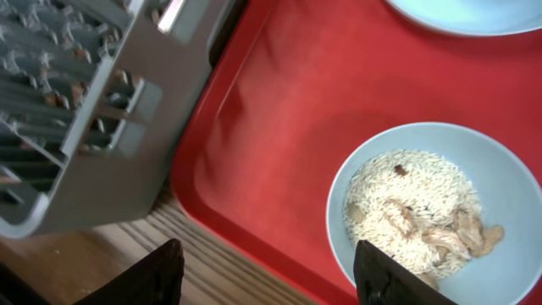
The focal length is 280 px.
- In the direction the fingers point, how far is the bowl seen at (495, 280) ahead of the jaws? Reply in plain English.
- Along the tool axis, the bowl seen at (495, 280) sits beyond the tool tip by 5.6 centimetres.
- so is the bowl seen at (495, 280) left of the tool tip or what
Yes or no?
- No.
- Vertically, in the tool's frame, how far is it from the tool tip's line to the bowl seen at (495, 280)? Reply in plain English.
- Aligning the fingers with the bowl seen at (495, 280), as seen in the wrist camera, takes a vertical move of 7.9 centimetres down.
